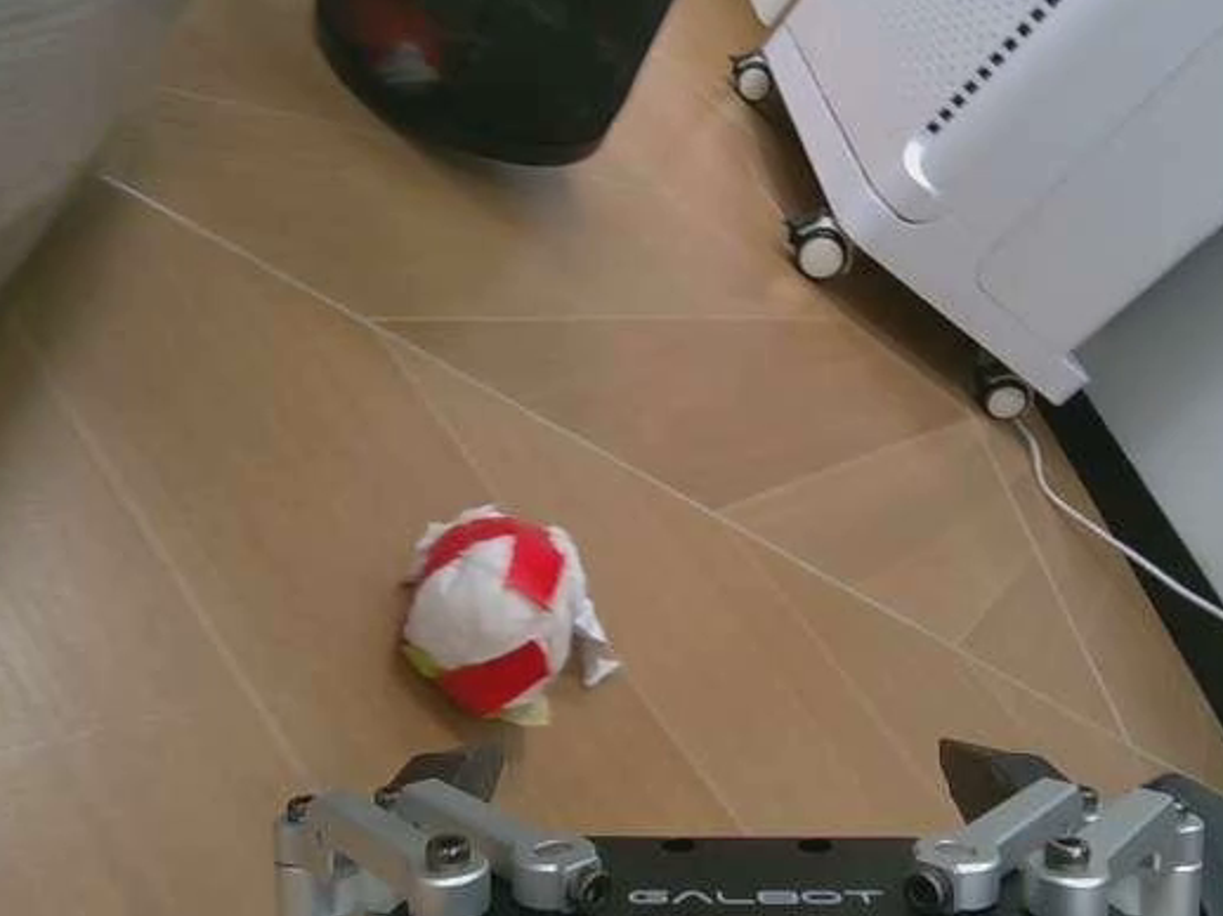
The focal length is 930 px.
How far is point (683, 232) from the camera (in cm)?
74.7
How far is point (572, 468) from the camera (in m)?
0.44
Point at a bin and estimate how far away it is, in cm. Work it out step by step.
Location: (504, 53)
Edges: (331, 69), (638, 69)
Apparent size = 638 - 331 = 307 px
True size: about 17.8 cm
Depth = focal length * true size / apparent size = 930 * 17.8 / 307 = 53.9 cm
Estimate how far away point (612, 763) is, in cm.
33.7
